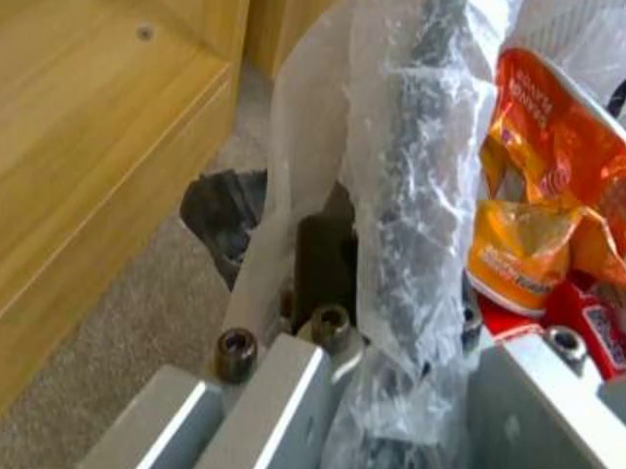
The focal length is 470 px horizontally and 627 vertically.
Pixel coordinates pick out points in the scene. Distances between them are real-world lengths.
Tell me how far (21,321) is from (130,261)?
11.1 centimetres

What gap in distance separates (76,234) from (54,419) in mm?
109

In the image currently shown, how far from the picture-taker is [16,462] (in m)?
0.338

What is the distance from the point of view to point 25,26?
0.392m

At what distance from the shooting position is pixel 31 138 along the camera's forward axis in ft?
1.159

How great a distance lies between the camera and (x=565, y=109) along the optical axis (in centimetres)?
20.6

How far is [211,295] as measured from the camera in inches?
17.01

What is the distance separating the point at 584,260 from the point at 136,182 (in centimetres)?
31.6

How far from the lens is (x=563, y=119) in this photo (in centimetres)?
20.5

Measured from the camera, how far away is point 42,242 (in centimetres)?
32.1

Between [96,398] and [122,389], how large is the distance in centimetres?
1.9

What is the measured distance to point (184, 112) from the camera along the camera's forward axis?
0.404m

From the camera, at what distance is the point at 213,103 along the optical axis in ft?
1.414

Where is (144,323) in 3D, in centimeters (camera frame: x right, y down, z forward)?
(-14.2, 5.6, 40.2)

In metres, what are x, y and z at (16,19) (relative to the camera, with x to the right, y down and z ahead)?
(-0.250, -0.136, 0.394)

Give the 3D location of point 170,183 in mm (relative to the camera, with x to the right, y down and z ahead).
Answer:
(-128, -35, 424)
